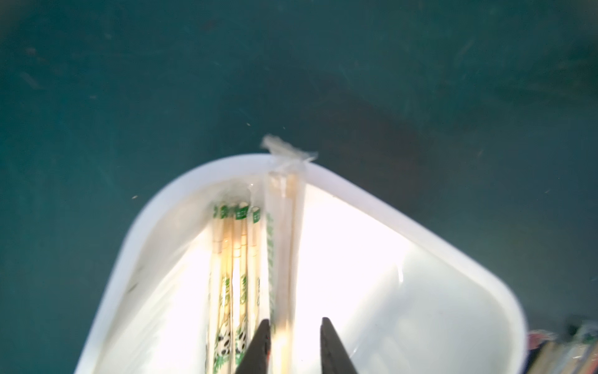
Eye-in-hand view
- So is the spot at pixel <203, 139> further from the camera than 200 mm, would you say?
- nope
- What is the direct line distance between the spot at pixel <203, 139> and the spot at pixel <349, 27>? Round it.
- 10 cm
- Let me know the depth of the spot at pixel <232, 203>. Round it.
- 12 cm
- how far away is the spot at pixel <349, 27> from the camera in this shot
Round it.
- 11 cm
